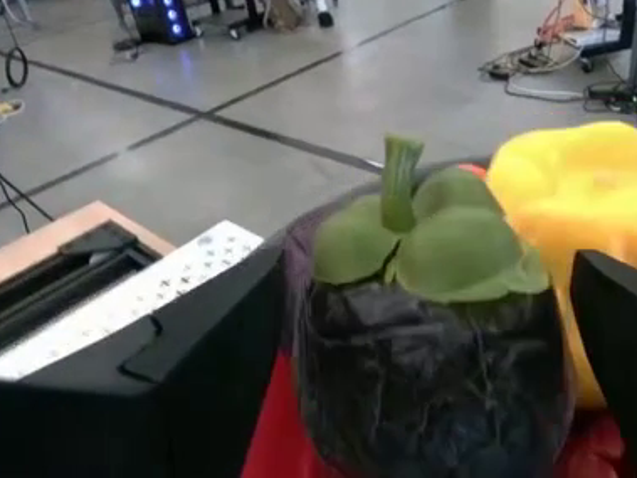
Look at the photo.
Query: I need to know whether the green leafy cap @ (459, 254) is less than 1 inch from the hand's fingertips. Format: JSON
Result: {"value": true}
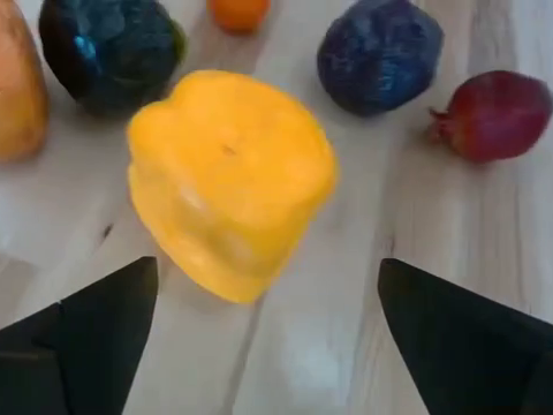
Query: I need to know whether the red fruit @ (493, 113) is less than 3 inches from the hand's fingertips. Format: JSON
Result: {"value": false}
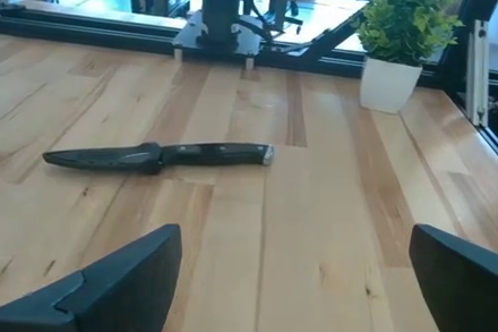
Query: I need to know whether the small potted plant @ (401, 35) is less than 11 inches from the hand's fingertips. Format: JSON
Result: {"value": false}
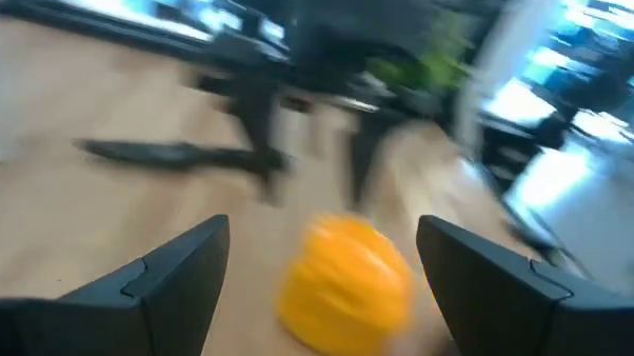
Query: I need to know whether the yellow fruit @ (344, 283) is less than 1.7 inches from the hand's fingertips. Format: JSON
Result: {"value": false}
